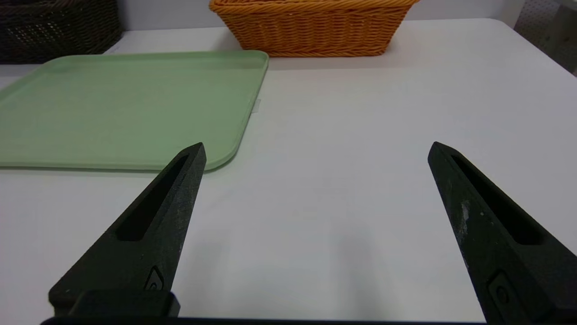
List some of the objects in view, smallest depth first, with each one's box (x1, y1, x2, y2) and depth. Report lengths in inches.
- green tray: [0, 51, 268, 170], 14.4 in
- orange wicker basket: [210, 0, 419, 57], 16.6 in
- dark brown wicker basket: [0, 0, 123, 64], 18.5 in

